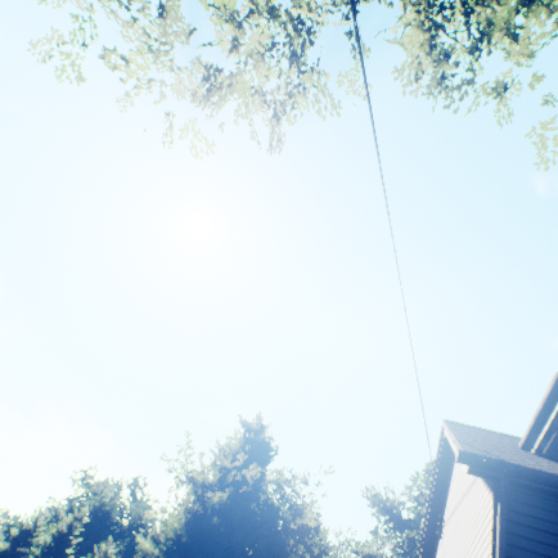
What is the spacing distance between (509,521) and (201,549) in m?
31.9

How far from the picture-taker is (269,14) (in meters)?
9.93

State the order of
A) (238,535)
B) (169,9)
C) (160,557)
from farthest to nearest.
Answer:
(160,557), (238,535), (169,9)

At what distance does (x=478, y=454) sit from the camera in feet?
19.0

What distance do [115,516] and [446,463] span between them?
220ft

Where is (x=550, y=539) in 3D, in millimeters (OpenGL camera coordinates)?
(3807, -3653, -5102)

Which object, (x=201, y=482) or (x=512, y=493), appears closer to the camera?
(x=512, y=493)

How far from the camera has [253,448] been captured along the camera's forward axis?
37606mm

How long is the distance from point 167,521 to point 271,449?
10.5 m

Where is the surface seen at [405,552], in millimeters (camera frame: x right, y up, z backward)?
(14081, -30378, -41692)

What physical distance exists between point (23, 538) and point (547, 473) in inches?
2205

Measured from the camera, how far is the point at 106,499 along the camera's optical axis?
62.5 m

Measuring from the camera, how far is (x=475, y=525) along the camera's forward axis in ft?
21.4

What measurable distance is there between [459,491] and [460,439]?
2.37m

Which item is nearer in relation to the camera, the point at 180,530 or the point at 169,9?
the point at 169,9

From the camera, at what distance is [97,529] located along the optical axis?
60.6 metres

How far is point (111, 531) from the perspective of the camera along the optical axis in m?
60.1

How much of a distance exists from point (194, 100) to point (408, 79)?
7.32 m

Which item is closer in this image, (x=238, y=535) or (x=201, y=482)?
(x=238, y=535)

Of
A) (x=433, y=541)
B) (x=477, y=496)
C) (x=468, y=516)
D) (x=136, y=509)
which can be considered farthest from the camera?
(x=136, y=509)

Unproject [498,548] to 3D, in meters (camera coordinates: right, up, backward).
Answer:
(2.99, -3.68, -5.02)

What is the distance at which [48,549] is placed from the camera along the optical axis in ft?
137

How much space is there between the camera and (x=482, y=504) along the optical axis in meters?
6.24
